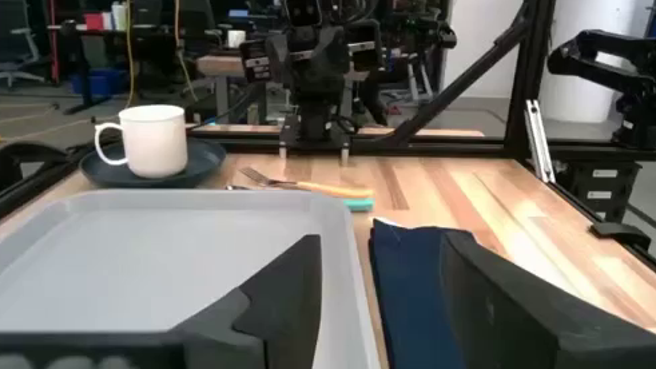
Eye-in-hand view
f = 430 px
Relative to the camera, the spot at pixel [19, 107] sits at a depth of 388.4 centimeters.
From the viewpoint of this photo, the spot at pixel [213, 254] is 45.7 centimeters away.
The estimated distance from the spot at pixel [47, 67] to the spot at pixel [88, 298] is 522.7 centimeters.
From the lens, the spot at pixel [88, 298] is about 38.5 centimeters away.
distance from the spot at pixel [213, 230] to the spot at pixel [19, 107] is roughly 431.7 centimeters
For the spot at pixel [386, 301] versus the spot at pixel [551, 356], closer to the camera is the spot at pixel [551, 356].
